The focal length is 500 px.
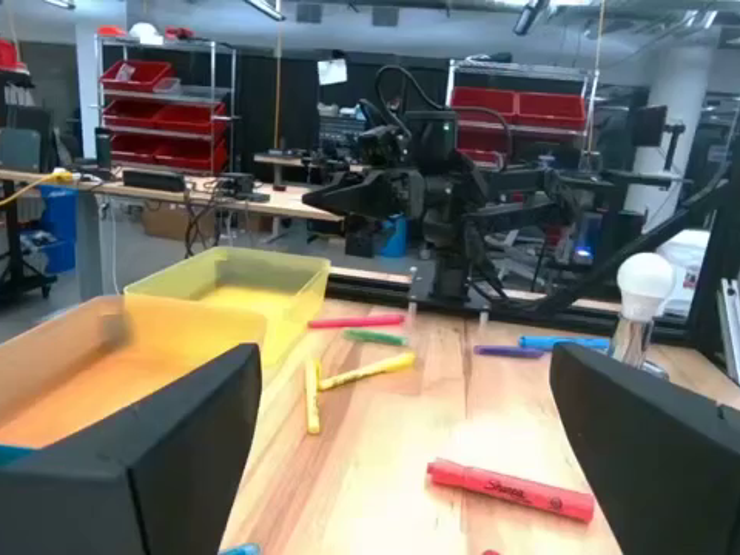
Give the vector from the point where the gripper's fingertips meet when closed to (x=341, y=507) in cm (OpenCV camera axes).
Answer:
(-3.0, 14.4, 24.2)

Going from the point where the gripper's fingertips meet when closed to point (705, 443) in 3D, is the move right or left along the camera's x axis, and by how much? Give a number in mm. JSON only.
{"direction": "right", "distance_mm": 35}

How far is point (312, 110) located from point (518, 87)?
1.98 m

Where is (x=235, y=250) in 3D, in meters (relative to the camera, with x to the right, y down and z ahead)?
(-0.215, -0.043, 0.793)

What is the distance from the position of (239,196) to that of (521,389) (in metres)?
1.79

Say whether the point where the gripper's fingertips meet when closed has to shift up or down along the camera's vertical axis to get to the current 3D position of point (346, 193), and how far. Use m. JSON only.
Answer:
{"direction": "up", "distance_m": 0.120}

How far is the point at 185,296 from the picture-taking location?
0.69 m

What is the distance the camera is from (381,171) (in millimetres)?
607

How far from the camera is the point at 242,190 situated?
2209 mm

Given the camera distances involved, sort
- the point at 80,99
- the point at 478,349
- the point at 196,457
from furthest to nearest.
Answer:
1. the point at 80,99
2. the point at 478,349
3. the point at 196,457

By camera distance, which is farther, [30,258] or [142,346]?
[30,258]

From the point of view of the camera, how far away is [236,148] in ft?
16.73

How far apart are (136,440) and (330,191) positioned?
564 millimetres

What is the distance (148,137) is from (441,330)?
5.07 meters

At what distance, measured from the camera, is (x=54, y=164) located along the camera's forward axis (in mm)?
2394

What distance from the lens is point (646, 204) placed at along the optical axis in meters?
4.04

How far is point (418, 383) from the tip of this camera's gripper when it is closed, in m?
0.45

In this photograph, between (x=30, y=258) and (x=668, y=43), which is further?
(x=668, y=43)

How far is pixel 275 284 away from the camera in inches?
31.33

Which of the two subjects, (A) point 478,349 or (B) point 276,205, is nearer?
(A) point 478,349

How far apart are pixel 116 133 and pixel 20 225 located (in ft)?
7.89

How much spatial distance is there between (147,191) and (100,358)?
71.99 inches

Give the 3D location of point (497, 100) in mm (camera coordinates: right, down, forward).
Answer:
(1127, -1566, 4440)

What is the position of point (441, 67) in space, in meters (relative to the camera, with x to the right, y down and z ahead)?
(0.683, -2.010, 4.777)

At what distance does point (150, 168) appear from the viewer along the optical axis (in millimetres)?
2482

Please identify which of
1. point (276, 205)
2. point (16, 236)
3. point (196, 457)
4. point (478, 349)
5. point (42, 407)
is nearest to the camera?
point (196, 457)

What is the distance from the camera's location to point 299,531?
32.8 centimetres
